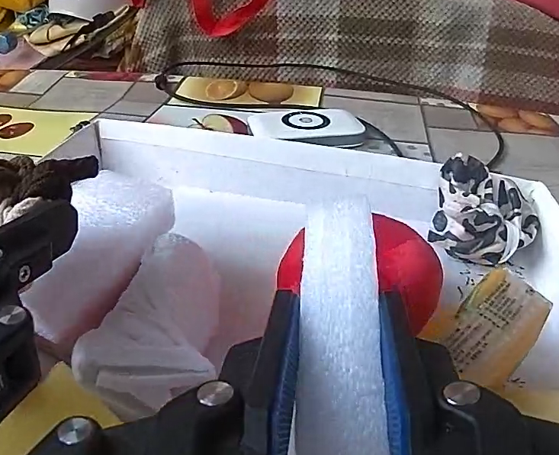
- Looking at this photo, what's the depth of the point at [108, 9] (cm)?
- 68.3 cm
- Need the closer of the point at [379, 159] and the point at [324, 220] to the camera.
- The point at [324, 220]
- Depth comparison between the point at [444, 233] and the point at [220, 179]: which is farther?
- The point at [220, 179]
